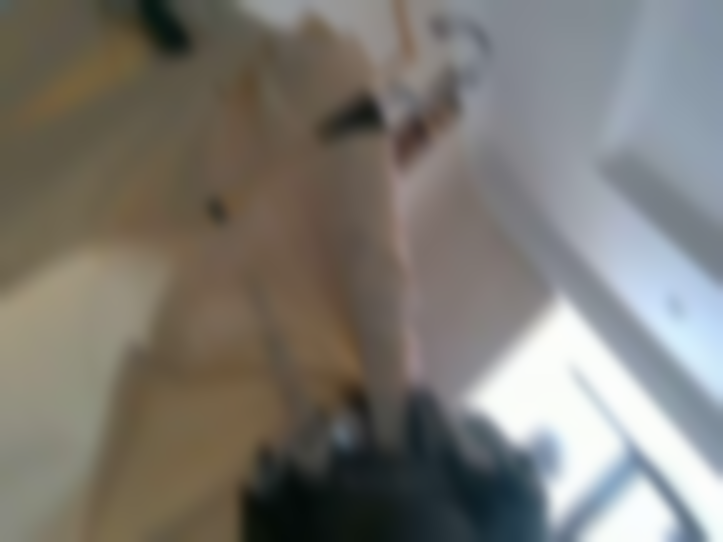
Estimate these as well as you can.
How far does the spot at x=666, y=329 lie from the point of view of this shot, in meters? It's about 2.59 m away.
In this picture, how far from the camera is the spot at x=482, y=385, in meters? I'd estimate 3.26 m.
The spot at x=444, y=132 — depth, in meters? I'd say 3.14 m.
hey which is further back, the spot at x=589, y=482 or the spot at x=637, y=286 The spot at x=589, y=482 is deeper.
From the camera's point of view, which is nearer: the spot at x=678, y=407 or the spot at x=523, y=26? The spot at x=523, y=26 is closer.
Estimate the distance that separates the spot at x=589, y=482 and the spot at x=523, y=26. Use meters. About 3.36 m.
